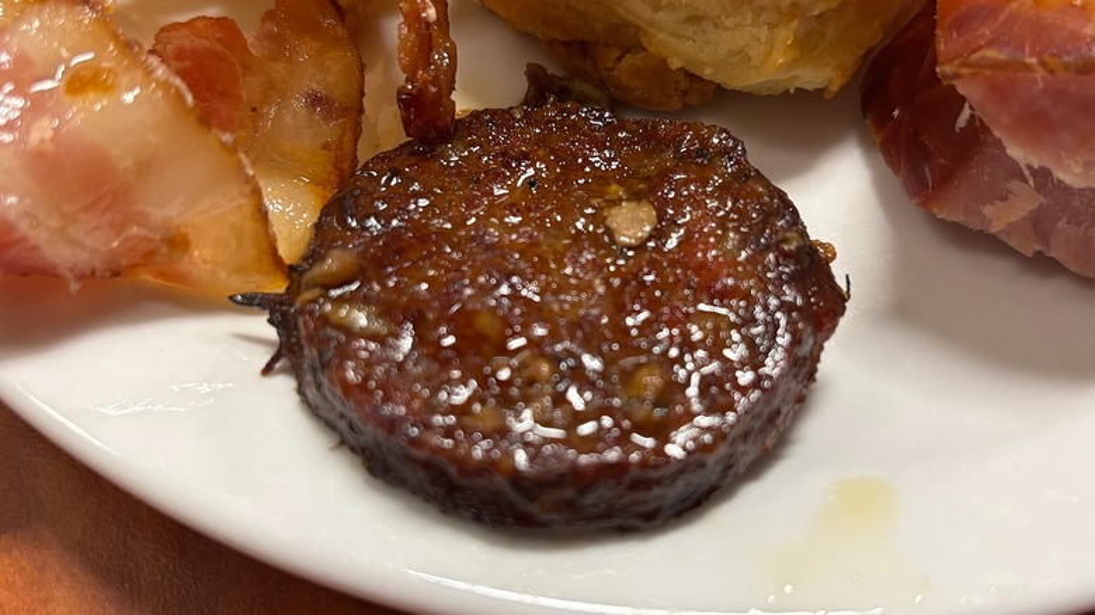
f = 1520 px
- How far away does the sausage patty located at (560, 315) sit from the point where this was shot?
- 183mm
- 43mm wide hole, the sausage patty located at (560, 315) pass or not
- No
